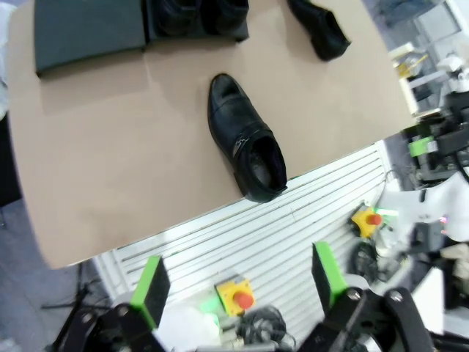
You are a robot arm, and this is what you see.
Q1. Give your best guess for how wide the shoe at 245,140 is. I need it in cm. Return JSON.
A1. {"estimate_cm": 10.5}

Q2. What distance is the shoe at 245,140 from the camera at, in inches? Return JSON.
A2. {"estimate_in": 18.3}

